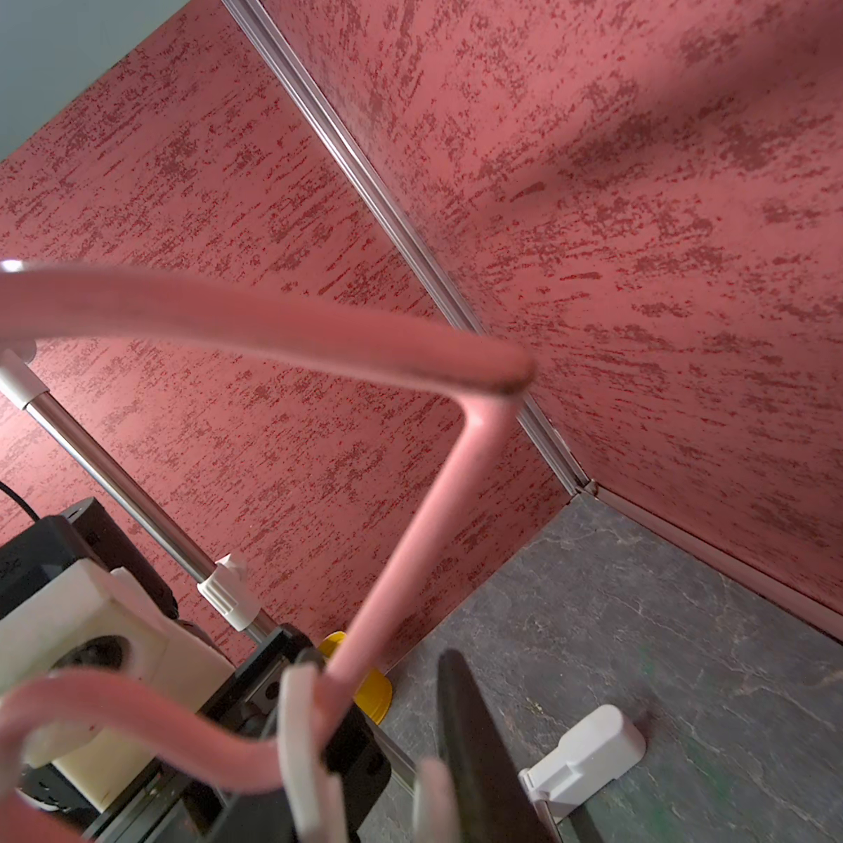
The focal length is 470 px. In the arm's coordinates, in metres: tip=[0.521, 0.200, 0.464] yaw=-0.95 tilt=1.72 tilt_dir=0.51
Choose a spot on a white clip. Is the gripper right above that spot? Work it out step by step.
White clip: pixel (310, 785)
Spot straight below the gripper: (387, 681)
Error right in the image ≈ -0.003 m
Error up in the image ≈ -0.026 m
Image right, in the arm's axes = (cos(yaw), sin(yaw)) = (cos(-0.95), sin(-0.95)) = (0.582, -0.813)
Image up, in the arm's axes = (-sin(yaw), cos(yaw)) = (0.813, 0.582)
Move = error right · image right + error up · image up = -0.003 · (0.582, -0.813) + (-0.026) · (0.813, 0.582) = (-0.023, -0.013) m
New position = tip + move = (0.521, 0.200) + (-0.023, -0.013) = (0.498, 0.187) m
Length of the move = √((-0.023)² + (-0.013)²) = 0.026 m
Lined up (within 0.02 m)? 0.026 ≥ 0.02, so no
